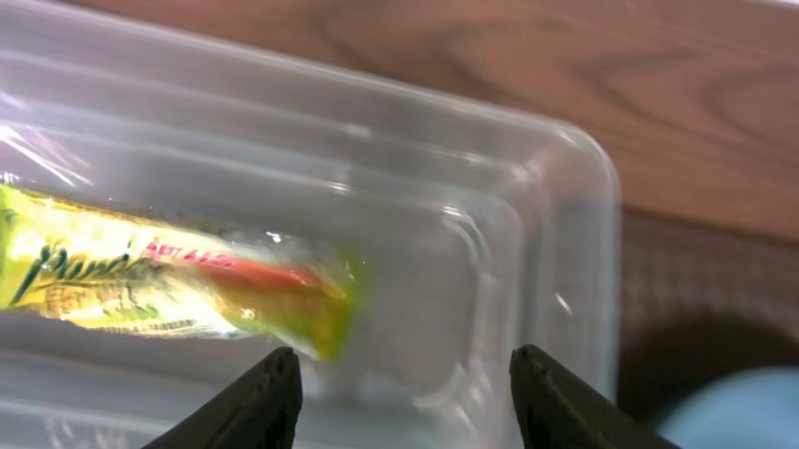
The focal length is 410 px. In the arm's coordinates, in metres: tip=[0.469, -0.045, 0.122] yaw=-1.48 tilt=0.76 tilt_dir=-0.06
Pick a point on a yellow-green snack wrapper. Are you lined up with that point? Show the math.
Yellow-green snack wrapper: pixel (175, 281)
Spot straight below the gripper: (365, 356)
Gap right in the image ~ -0.088 m
Gap up in the image ~ 0.032 m
Image right, in the arm's axes = (cos(yaw), sin(yaw)) = (cos(-1.48), sin(-1.48)) = (0.091, -0.996)
Image up, in the arm's axes = (-sin(yaw), cos(yaw)) = (0.996, 0.091)
Move = gap right * image right + gap up * image up = -0.088 * (0.091, -0.996) + 0.032 * (0.996, 0.091) = (0.024, 0.091) m
Target = tip + move = (0.469, -0.045) + (0.024, 0.091) = (0.493, 0.046) m
Distance to move = sqrt(0.024**2 + 0.091**2) = 0.094 m
Lined up (within 0.02 m)? 0.094 >= 0.02, so no
